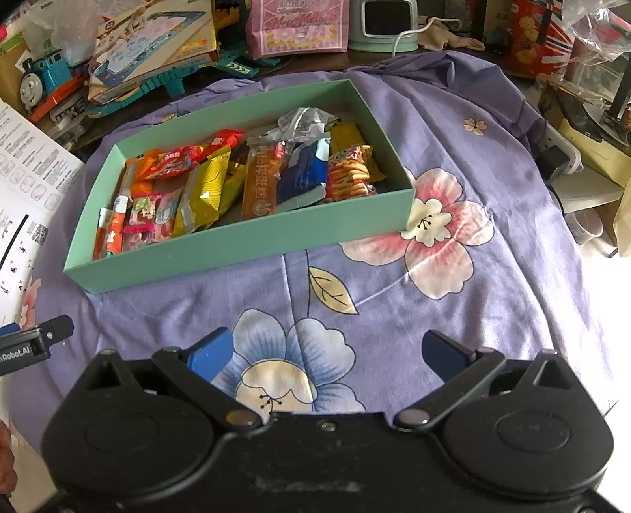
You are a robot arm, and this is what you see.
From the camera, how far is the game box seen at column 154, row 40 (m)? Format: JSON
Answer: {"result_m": 0.406}
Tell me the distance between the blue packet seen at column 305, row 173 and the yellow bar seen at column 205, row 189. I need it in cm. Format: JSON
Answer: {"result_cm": 11.2}
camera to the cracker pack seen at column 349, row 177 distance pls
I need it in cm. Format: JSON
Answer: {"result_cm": 25.6}
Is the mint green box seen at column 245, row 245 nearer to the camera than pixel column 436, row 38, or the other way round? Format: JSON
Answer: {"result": "mint green box seen at column 245, row 245"}
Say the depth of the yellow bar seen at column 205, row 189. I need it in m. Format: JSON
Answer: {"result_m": 0.286}
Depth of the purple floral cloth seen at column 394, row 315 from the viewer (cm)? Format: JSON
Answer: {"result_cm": 24.4}
